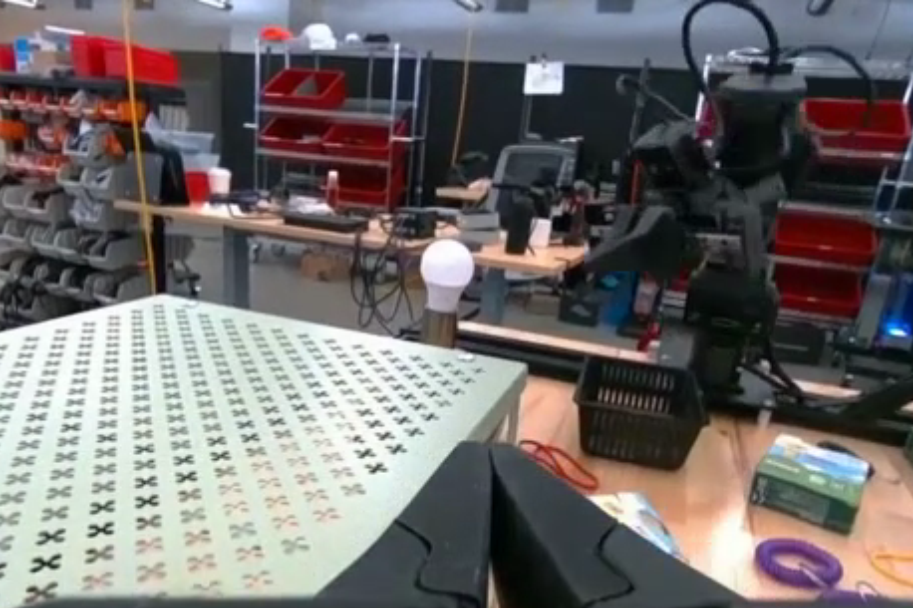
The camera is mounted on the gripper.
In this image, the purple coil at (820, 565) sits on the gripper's right.
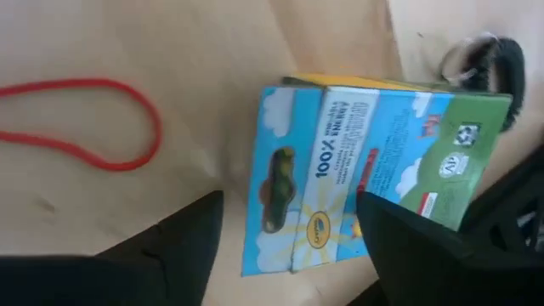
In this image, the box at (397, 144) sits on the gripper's right.
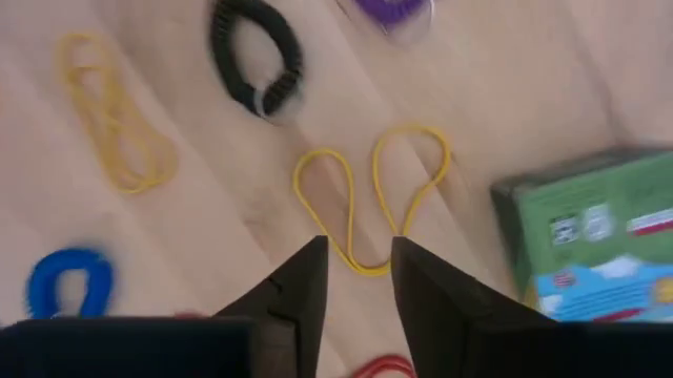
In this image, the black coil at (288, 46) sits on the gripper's left.
